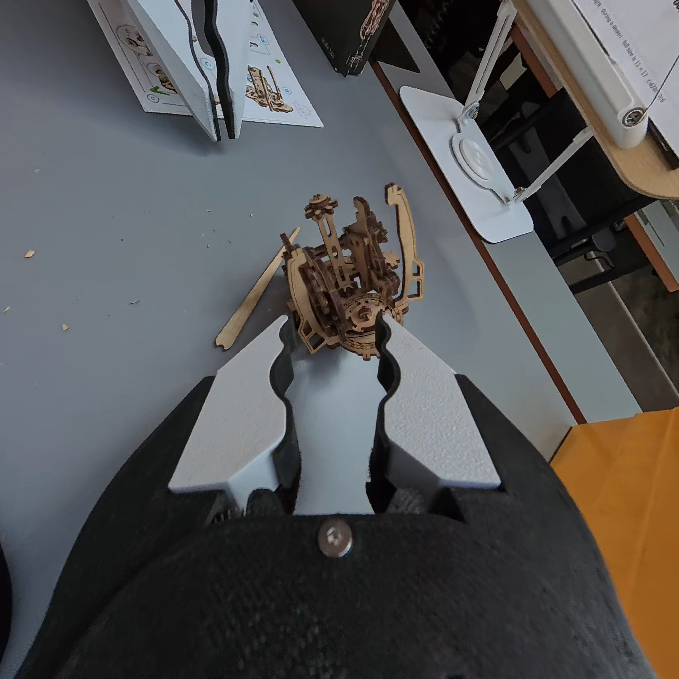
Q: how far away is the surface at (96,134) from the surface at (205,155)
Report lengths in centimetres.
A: ~5.5 cm.
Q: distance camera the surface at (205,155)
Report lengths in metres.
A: ~0.186 m.
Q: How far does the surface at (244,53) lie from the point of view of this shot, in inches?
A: ~6.5 in.
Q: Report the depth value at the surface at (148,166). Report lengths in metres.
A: ~0.165 m.
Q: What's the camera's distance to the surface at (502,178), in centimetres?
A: ~40.6 cm.
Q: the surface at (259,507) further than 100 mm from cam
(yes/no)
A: No.
